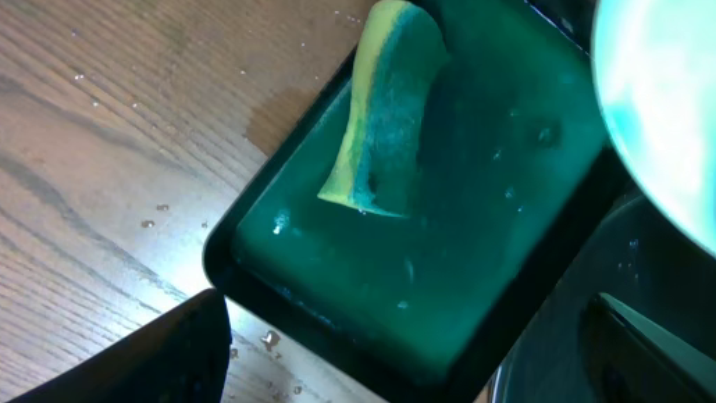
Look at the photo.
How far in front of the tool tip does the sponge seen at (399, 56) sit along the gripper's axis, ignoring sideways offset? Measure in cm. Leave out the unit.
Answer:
17.0
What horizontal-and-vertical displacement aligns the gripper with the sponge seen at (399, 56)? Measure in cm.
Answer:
left 0.2, then up 1.4
